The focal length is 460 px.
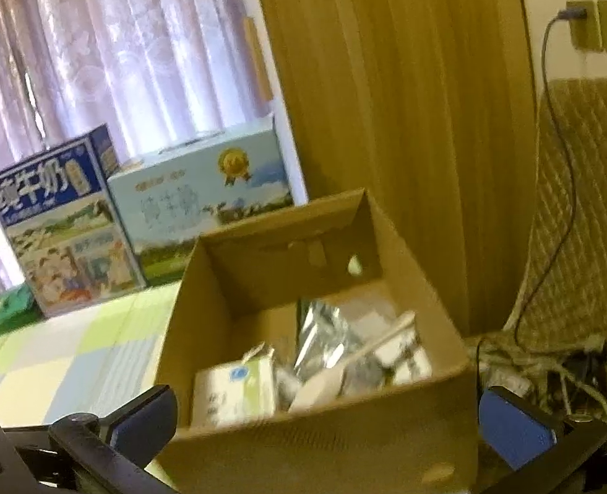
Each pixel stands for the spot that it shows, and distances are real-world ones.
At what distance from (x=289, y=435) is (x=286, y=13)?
67.8 centimetres

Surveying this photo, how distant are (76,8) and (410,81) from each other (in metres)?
1.209

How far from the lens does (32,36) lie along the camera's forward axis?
1.278 meters

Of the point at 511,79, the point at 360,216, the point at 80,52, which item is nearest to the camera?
the point at 360,216

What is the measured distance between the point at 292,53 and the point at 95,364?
576 millimetres

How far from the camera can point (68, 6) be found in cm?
127.9

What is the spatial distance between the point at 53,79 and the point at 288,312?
132.6cm

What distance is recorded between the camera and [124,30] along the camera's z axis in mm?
1352

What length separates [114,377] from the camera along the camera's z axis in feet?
1.780

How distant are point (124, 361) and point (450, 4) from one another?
791mm

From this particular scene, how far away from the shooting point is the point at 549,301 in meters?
0.784

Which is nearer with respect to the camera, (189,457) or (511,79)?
(189,457)

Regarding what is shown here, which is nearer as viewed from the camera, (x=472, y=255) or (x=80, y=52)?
(x=472, y=255)

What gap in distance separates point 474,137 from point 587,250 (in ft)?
1.014

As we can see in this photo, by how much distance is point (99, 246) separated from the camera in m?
0.697

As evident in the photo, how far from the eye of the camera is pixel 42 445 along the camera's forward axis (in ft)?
0.239

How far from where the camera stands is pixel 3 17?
1211mm

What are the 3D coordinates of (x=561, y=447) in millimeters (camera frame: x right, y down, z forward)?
(46, 36, 68)

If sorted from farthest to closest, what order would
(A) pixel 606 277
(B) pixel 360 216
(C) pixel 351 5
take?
1. (C) pixel 351 5
2. (A) pixel 606 277
3. (B) pixel 360 216

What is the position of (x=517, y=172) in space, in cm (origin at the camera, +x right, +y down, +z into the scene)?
(44.1, -15.9, 88.1)

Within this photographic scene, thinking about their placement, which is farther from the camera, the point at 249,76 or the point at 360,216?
the point at 249,76

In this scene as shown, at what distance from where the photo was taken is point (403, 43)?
751mm

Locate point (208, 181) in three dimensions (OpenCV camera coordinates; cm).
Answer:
(-14.1, -9.6, 67.2)
